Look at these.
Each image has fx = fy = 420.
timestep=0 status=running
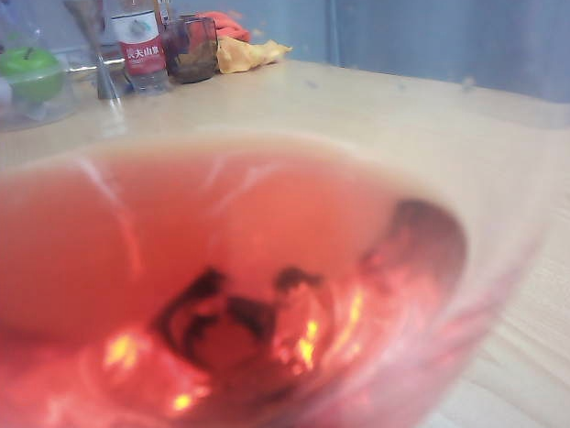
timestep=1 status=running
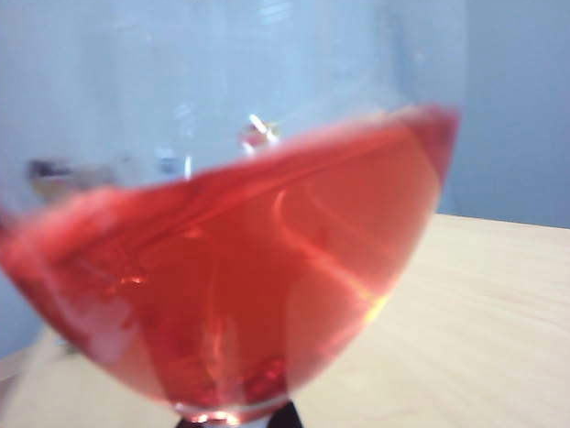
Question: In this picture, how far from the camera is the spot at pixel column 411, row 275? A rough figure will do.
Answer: Around 0.62 m

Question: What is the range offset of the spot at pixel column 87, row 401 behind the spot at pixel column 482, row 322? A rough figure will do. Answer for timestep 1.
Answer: Around 0.12 m

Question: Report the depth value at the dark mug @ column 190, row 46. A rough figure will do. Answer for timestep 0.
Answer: Around 0.78 m

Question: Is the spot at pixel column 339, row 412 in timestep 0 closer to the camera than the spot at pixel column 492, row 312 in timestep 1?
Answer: Yep

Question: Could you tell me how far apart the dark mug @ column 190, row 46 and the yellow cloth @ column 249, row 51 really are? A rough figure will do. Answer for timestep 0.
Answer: Around 0.12 m

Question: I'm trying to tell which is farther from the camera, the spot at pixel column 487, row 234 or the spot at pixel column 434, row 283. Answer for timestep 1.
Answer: The spot at pixel column 487, row 234

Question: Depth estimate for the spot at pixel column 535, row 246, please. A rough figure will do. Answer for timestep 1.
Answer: Around 0.58 m

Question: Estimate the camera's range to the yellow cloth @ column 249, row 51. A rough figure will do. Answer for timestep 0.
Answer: Around 0.85 m

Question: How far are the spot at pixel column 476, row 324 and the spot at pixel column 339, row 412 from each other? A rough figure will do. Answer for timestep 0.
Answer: Around 0.09 m

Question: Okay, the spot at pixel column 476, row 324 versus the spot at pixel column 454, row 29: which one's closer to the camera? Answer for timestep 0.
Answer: The spot at pixel column 476, row 324

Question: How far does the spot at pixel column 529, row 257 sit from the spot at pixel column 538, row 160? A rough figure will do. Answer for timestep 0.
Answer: Around 0.16 m

